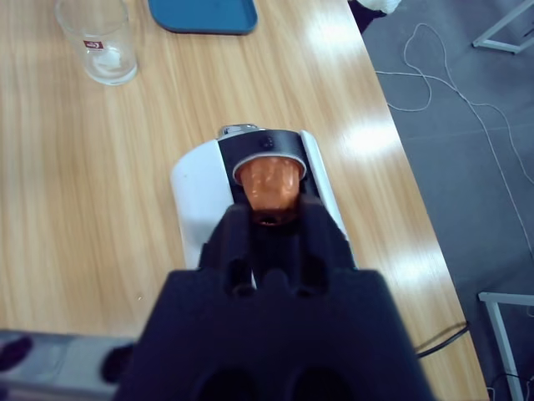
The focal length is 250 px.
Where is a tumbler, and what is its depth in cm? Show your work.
Location: (98, 38)
Edges: (72, 45), (131, 34)
Size in pixels = sqrt((131 - 72)**2 + (45 - 34)**2) = 60 px
Real size ~ 6.3 cm
Depth = focal length * real size / size in pixels = 250 * 6.3 / 60 = 26.2 cm
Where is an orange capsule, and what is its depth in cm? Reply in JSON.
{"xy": [267, 188], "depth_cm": 10.9}
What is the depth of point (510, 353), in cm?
137.2
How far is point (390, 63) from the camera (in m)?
1.626
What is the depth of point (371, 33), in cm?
163.4
